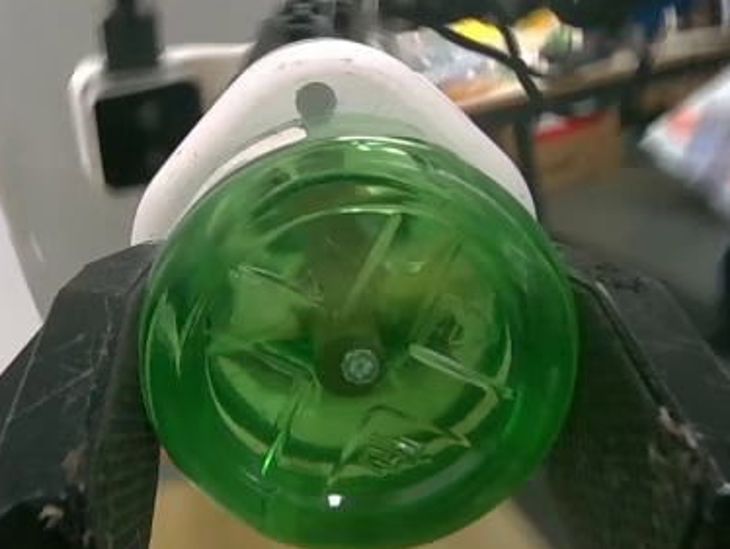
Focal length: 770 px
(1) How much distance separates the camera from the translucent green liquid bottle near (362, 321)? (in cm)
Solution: ~7.7 cm
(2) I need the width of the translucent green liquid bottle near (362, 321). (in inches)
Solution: ~1.7 in
